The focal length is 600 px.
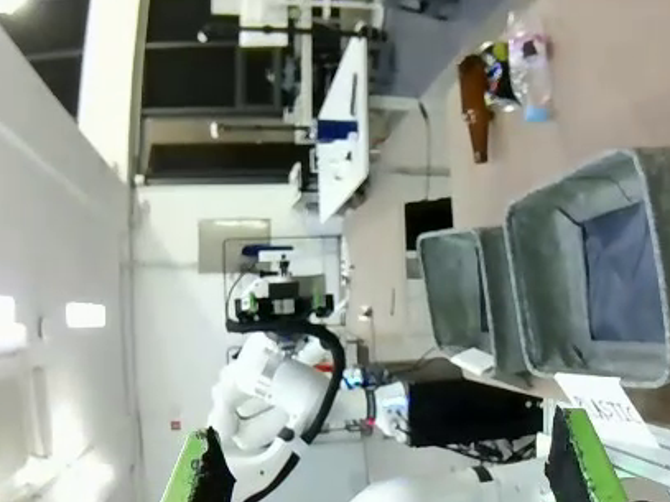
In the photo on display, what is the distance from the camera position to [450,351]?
1.04 meters

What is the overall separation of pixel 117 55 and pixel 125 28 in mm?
238

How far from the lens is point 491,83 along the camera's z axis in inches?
37.71

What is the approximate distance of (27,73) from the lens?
117.06 inches

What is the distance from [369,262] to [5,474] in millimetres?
2004

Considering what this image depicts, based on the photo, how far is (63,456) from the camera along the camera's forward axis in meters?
3.18

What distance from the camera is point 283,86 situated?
5313mm

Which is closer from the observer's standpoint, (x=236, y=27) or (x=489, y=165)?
(x=489, y=165)

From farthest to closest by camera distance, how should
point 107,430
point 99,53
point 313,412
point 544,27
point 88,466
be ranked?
point 99,53
point 107,430
point 88,466
point 313,412
point 544,27

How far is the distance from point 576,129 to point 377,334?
1635 millimetres

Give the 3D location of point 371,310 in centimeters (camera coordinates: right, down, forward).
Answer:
(14.3, 23.4, 236.9)

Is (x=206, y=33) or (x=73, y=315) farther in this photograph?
(x=206, y=33)

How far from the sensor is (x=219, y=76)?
5254 millimetres

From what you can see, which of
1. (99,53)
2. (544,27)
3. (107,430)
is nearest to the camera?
(544,27)

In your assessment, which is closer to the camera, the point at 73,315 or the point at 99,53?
the point at 73,315

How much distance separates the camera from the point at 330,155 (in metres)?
2.50

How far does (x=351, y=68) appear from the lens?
219.3cm

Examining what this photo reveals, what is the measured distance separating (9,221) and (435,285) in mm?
2562

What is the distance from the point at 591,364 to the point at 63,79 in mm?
4865

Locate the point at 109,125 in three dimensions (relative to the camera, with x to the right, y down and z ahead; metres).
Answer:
(-1.831, -1.028, 4.588)

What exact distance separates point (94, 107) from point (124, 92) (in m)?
0.27

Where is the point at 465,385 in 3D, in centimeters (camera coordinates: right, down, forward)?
(43.4, 45.1, 194.4)

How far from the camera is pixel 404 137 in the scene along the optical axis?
143.28 inches
